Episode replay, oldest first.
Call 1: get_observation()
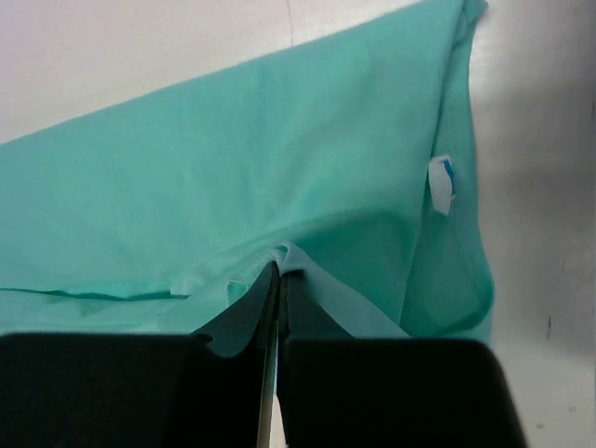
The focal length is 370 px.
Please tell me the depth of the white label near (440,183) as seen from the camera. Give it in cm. I'd say 19.7 centimetres.
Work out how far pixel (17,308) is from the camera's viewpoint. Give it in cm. 34.7 centimetres, roughly.
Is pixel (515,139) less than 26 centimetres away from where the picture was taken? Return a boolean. true
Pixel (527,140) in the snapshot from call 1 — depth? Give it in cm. 18.2 centimetres from the camera.
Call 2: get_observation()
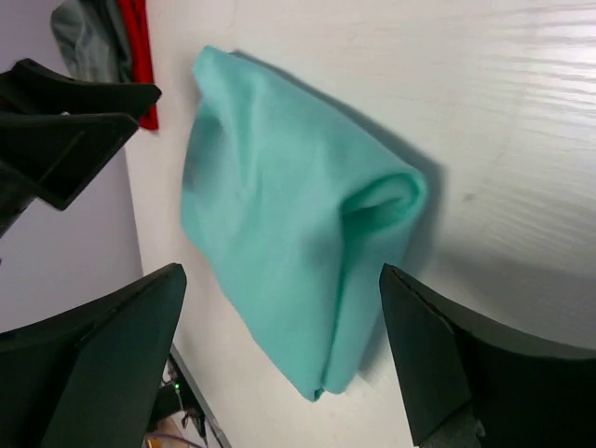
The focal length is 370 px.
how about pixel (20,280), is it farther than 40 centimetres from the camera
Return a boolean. true
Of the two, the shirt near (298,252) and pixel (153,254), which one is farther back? Pixel (153,254), by depth.
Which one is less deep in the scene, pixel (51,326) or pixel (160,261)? Going with pixel (51,326).
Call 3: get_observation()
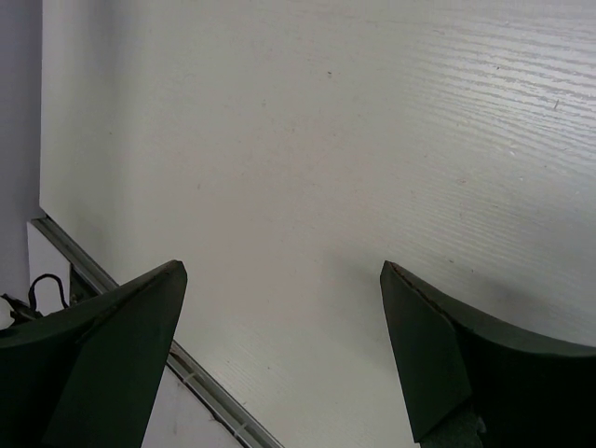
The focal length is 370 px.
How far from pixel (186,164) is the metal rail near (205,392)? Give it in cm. They're about 26.6 centimetres apart.
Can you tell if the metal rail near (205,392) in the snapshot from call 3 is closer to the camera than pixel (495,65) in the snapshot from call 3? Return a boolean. false
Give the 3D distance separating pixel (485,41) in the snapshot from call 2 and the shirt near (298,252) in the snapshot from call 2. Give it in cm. It comes to 13.3 centimetres.
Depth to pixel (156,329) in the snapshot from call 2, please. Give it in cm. It's about 11.7 centimetres away.
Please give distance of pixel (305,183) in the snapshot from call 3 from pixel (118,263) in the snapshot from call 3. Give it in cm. Estimated: 36.2 centimetres.
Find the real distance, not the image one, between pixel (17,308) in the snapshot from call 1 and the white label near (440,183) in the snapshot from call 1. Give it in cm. Approximately 39.2 centimetres.
